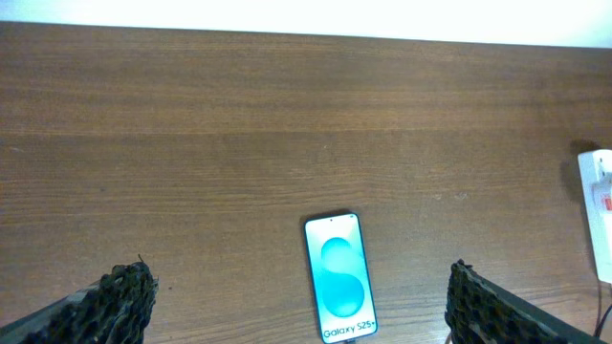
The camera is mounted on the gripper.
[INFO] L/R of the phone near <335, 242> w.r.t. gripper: Right
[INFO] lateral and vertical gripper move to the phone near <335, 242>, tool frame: Right by 37 mm, down by 190 mm
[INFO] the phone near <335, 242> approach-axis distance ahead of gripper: 257 mm
